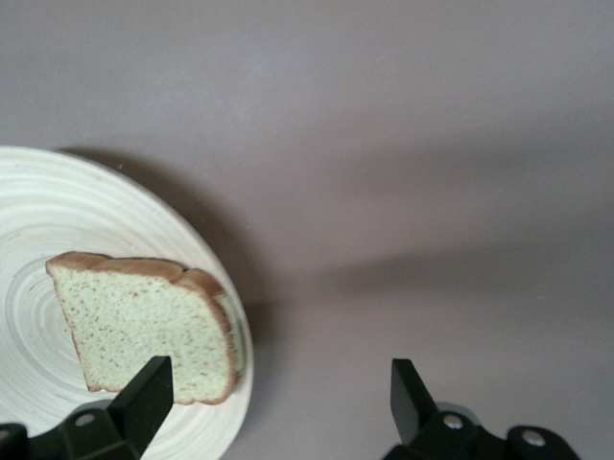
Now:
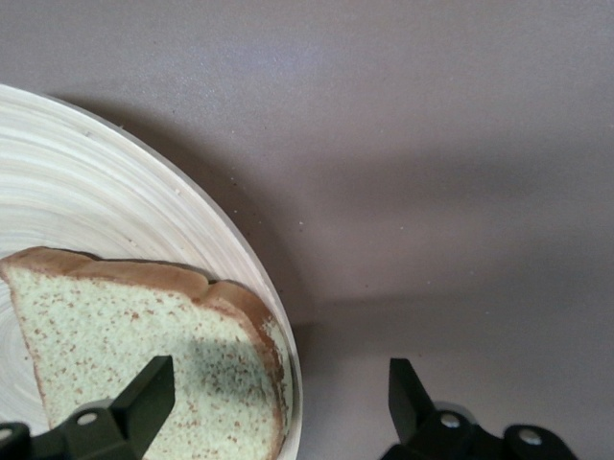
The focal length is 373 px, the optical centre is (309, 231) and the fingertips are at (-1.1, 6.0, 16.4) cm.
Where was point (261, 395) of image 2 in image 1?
[218, 342]
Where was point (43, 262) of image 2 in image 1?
[74, 261]
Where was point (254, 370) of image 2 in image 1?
[211, 325]
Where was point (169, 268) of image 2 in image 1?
[156, 262]
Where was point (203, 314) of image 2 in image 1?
[177, 290]
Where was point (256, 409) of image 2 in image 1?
[216, 352]
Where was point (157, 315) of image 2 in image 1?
[149, 293]
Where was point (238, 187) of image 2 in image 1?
[202, 204]
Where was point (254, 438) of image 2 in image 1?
[217, 372]
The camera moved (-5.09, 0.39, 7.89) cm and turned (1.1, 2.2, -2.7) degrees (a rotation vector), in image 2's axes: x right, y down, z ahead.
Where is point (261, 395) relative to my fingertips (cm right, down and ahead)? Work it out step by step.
Same point in image 1: (218, 342)
Lens distortion: small
With the camera's turn undone = (218, 342) rotated by (-1.1, -2.2, 2.7) degrees = (197, 346)
Parallax in x = 197 − 261 = -64 px
Pixels from centre = 197 − 309 = -112 px
Depth = (focal length × move right − pixels from centre × move ahead) / parallax = (373 × (-5.09) − (-112) × 7.89) / (-64) = (-1898.57 − (-883.68)) / (-64) = -1014.89 / (-64) = 15.9 cm
Right of the camera = (x − centre x) × depth / focal length = (261 − 309) × 15.9 / 373 = -2.0 cm
Down from the camera = (y − centre y) × depth / focal length = (395 − 231) × 15.9 / 373 = 7.0 cm
From the fingertips = (right, down, depth) − fingertips = (-2.0, 7.0, 15.9) − (-1.1, 6.0, 16.4) = (-0.9, 1.0, -0.5) cm
Would the fingertips close on that exact spot? maybe
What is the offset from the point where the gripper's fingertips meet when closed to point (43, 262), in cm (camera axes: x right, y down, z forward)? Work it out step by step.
Same point in image 1: (74, 261)
Lens distortion: small
With the camera's turn undone = (74, 261) rotated by (-1.1, -2.2, 2.7) degrees = (52, 257)
Parallax in x = 52 − 43 = 9 px, too small to triangulate
Depth ≈ 17.3 cm
Right of the camera ≈ -12.5 cm
Down from the camera ≈ 1.4 cm
From the fingertips = (right, down, depth) − fingertips = (-12.5, 1.4, 17.3) − (-1.1, 6.0, 16.4) = (-11.4, -4.6, 0.9) cm
Would the fingertips close on that exact spot? no
